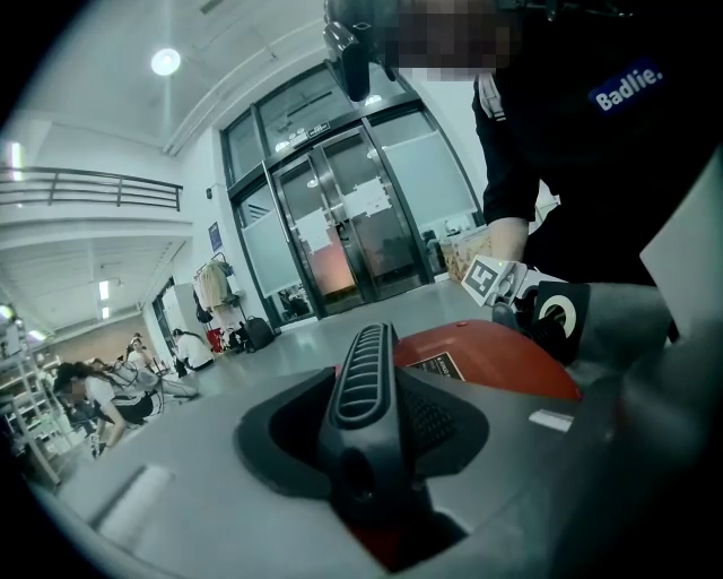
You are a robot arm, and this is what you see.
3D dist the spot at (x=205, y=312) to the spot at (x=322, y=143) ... 3.35 m.
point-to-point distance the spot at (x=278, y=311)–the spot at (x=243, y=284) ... 0.76 m.
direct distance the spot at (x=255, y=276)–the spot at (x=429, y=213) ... 2.92 m.
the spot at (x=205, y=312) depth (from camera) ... 2.31 m.
